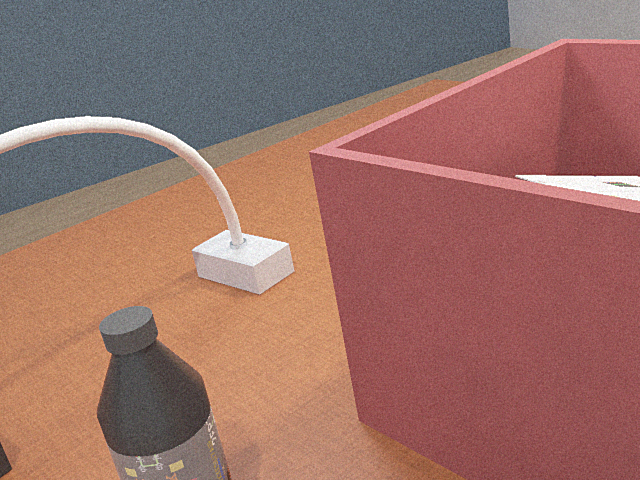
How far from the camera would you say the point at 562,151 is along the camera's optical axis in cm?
66.6

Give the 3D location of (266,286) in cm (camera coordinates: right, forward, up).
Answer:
(-5.7, 79.1, -5.0)

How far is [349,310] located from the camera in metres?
0.522

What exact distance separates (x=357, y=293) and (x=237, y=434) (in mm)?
166

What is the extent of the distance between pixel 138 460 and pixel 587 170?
1.526ft

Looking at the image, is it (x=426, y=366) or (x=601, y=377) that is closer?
(x=601, y=377)

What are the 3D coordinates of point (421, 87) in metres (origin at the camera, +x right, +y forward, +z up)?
(0.199, 1.455, 0.299)

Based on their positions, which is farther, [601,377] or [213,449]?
[213,449]

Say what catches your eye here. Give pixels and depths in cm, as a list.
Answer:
- bottle (155, 406): 41.0 cm

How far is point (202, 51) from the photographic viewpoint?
156.46 inches

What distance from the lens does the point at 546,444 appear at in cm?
42.7

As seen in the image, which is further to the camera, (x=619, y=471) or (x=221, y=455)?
(x=221, y=455)

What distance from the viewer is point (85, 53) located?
12.034 ft

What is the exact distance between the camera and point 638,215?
0.324 metres

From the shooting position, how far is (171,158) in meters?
4.051

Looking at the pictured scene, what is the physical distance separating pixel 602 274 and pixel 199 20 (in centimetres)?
383.4

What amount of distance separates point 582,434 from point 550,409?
21mm

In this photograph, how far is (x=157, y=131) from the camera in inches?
25.42
